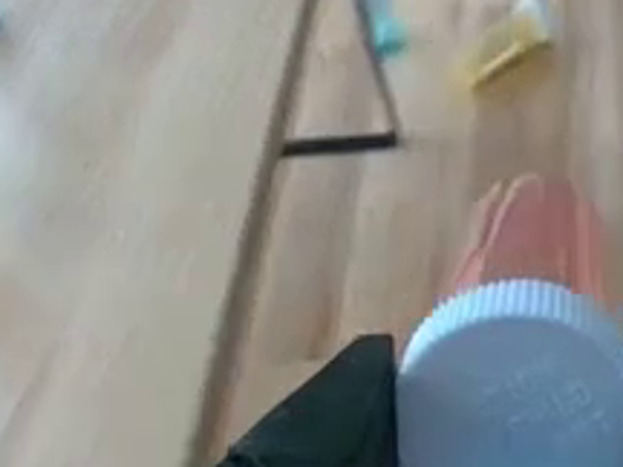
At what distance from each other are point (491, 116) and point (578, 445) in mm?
418

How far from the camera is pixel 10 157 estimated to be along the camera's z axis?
34.0cm

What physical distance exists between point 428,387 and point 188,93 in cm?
25.7

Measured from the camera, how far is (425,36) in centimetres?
55.0

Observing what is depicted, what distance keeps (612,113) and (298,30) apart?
0.667 feet

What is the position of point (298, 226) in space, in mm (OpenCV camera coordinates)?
(-5, -4, 481)

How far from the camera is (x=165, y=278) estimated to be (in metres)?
0.283

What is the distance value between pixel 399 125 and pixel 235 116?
0.202 meters

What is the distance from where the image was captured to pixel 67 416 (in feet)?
0.856

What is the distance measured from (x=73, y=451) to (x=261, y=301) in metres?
0.210

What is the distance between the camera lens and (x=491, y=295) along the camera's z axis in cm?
9.2

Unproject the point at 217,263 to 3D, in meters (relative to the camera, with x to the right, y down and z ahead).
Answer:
(-0.026, 0.009, 0.280)

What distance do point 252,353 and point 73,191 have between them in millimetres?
148

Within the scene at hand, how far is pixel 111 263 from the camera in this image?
293 mm

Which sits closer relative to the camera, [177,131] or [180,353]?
[180,353]

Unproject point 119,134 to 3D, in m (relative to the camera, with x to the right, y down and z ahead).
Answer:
(-0.064, -0.034, 0.331)

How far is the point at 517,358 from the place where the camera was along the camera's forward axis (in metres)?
0.089

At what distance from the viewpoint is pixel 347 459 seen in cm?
7.4

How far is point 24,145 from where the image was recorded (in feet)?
1.118
